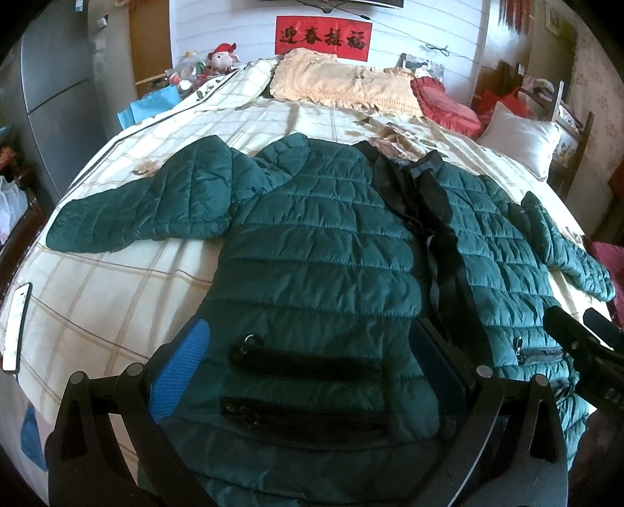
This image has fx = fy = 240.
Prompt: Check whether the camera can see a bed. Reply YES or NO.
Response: YES

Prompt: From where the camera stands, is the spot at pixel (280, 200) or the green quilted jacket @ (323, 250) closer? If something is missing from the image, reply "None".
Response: The green quilted jacket @ (323, 250)

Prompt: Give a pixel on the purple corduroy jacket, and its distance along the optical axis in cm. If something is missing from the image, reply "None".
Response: None

